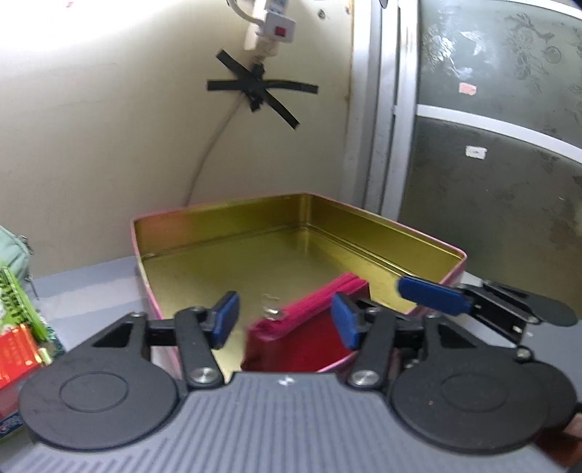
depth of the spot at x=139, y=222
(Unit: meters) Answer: approximately 0.324 meters
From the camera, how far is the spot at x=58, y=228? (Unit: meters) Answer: approximately 0.289 meters
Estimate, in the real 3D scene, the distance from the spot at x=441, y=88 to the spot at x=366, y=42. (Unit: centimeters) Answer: approximately 19.8 centimeters
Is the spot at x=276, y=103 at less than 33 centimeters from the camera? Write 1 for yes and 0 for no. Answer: 0
